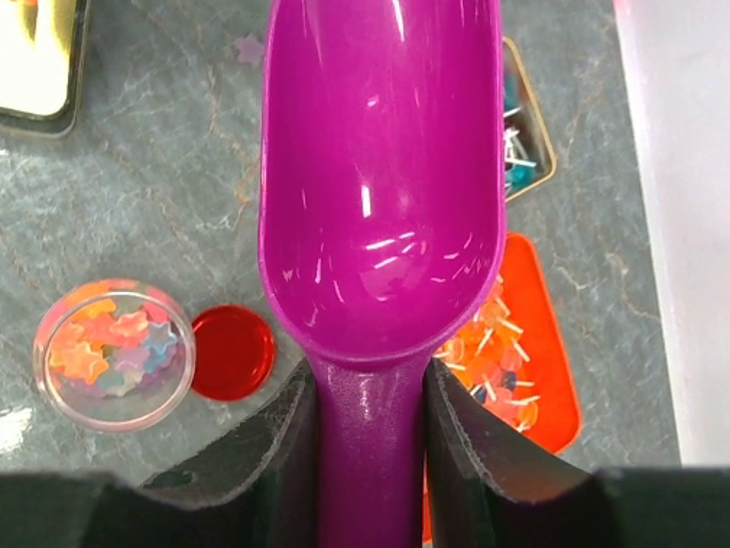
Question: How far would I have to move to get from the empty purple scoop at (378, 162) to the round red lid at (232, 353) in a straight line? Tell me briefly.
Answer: Close to 28.4 centimetres.

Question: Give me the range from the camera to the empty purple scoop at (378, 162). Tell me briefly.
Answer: 13.1 centimetres.

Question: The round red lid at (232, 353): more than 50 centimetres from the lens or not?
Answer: no

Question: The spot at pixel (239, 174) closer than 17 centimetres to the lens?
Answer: no

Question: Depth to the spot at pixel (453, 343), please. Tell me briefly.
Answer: 45.7 centimetres, roughly.

